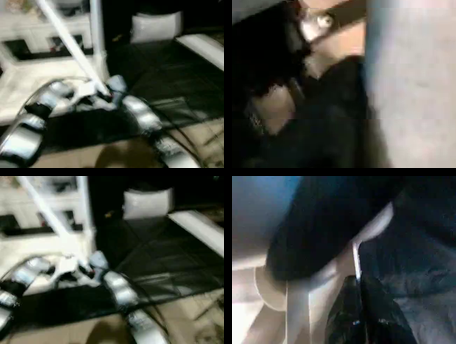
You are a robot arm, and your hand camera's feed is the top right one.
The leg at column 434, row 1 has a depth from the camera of 8.0 cm.
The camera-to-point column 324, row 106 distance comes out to 7.8 cm.
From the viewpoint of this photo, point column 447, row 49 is 7.9 cm away.
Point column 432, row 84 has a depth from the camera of 7.9 cm.
